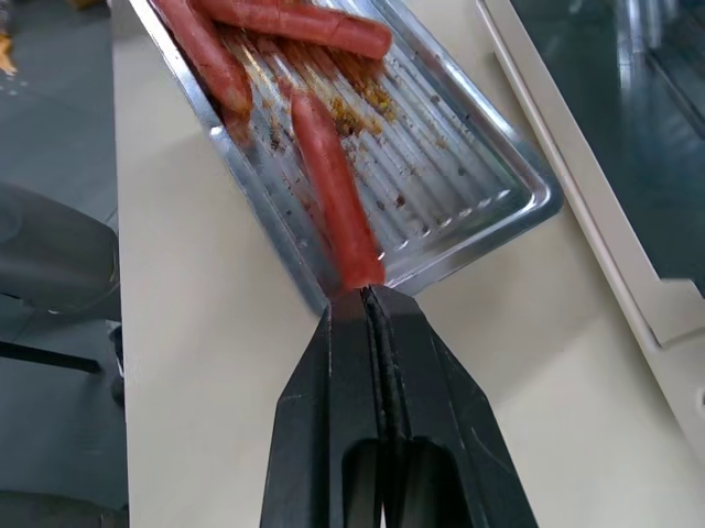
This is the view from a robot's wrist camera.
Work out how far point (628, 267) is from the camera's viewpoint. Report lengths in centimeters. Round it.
Point (628, 267) sits about 18 cm away.
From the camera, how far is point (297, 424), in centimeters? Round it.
About 6 cm from the camera.
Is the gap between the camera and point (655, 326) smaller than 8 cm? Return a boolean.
False
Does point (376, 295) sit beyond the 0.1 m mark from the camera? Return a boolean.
False
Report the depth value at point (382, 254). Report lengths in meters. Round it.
The depth is 0.18 m.
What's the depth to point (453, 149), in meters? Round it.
It's about 0.20 m away.
